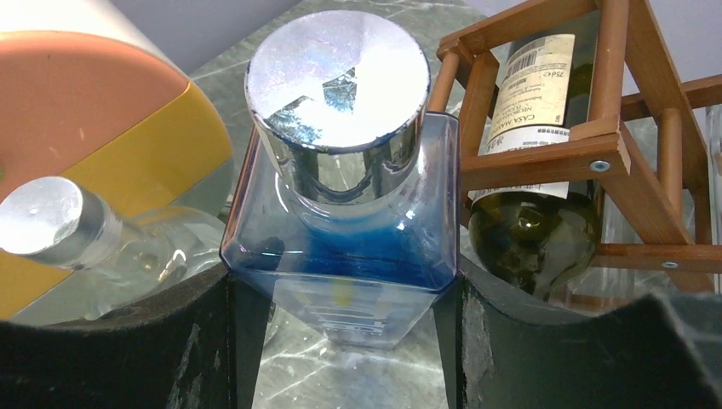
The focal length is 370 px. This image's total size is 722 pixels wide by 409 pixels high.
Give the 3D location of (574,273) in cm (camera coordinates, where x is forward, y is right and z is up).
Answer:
(20.7, 11.7, -4.0)

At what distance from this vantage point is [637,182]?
17.0 centimetres

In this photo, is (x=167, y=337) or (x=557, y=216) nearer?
(x=167, y=337)

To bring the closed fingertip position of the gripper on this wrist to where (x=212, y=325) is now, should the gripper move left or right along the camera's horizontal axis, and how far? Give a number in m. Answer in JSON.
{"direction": "left", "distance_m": 0.031}

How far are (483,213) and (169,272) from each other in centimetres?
18.7

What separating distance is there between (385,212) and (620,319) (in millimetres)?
55

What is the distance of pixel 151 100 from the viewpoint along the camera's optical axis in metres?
0.23

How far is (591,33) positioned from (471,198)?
0.422ft

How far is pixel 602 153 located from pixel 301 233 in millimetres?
131

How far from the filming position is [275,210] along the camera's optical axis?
0.10m

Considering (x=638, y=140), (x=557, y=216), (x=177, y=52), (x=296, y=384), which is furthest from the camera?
(x=177, y=52)

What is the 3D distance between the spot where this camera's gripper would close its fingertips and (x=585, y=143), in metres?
0.11

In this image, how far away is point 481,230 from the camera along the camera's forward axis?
222 millimetres

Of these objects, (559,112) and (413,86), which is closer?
(413,86)

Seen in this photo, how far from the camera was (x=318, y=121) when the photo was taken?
2.44 inches

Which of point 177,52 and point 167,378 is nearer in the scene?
point 167,378

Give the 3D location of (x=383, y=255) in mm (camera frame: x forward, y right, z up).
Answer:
(90, 4, -13)

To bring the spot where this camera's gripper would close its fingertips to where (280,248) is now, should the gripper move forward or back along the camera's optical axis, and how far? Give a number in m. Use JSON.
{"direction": "back", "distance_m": 0.057}

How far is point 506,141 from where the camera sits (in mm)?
226

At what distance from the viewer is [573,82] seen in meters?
0.23

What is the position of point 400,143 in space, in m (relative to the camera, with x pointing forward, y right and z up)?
(0.066, 0.006, 0.010)

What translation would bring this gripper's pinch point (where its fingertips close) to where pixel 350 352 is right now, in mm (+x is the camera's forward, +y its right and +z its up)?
(186, -10, -117)

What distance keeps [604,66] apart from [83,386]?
0.713ft

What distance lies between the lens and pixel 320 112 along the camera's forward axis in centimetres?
6.3

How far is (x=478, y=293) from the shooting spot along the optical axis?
3.40 inches

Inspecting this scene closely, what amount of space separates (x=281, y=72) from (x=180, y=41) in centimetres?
48.5

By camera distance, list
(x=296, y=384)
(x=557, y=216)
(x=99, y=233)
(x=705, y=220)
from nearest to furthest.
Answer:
(x=99, y=233)
(x=557, y=216)
(x=705, y=220)
(x=296, y=384)
